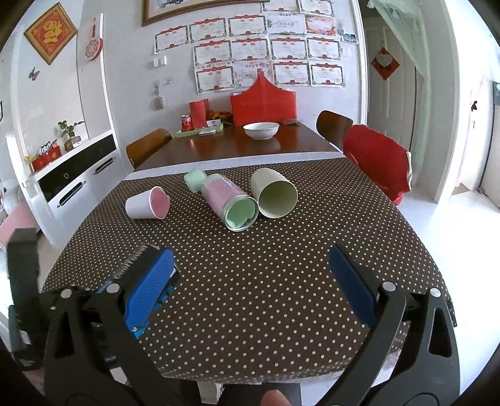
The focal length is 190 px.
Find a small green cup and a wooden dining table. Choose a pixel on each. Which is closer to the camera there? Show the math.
Small green cup: at (194, 180), depth ≈ 46.4 cm
Wooden dining table: at (237, 146), depth ≈ 80.2 cm
Compare the depths: 46.4 < 80.2
Answer: small green cup
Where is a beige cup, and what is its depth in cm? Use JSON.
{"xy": [275, 194], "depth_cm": 38.8}
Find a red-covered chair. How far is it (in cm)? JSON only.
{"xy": [376, 160], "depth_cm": 58.8}
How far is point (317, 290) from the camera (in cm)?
22.8
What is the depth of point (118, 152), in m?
1.412
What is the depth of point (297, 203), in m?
0.409
